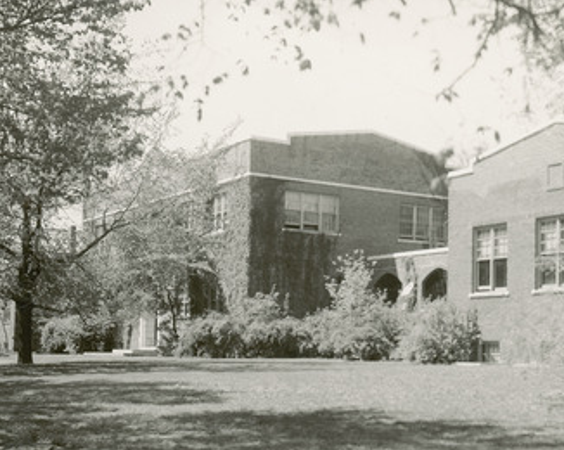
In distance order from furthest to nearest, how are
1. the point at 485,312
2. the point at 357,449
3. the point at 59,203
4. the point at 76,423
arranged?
1. the point at 485,312
2. the point at 59,203
3. the point at 76,423
4. the point at 357,449

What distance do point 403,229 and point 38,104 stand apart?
116 ft

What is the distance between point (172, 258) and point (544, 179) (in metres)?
13.1

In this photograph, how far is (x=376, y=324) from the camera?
3471 cm

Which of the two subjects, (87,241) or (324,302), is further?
(324,302)

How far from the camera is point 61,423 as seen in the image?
525 inches

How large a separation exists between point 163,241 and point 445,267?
10.5m

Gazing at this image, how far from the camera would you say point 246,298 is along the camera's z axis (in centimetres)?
4138

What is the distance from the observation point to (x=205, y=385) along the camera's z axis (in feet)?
66.6

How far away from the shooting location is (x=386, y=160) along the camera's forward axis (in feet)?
157

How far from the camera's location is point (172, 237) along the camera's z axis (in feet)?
116

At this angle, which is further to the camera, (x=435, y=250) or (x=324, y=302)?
(x=324, y=302)

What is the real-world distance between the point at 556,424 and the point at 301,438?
3.21m

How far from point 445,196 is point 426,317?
15.2m

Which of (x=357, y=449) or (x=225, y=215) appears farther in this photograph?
(x=225, y=215)

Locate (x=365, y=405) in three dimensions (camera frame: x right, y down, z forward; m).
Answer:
(1.25, 2.64, 15.16)

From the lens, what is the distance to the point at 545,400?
1550cm

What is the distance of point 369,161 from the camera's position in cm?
4722

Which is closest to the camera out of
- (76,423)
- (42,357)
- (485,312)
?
(76,423)

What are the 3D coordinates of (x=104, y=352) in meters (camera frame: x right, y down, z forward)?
(-7.91, 5.70, 48.30)

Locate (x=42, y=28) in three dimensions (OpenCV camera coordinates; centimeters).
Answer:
(-317, -264, 1398)

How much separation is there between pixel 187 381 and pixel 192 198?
1708 cm

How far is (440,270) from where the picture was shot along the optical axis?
39.0m
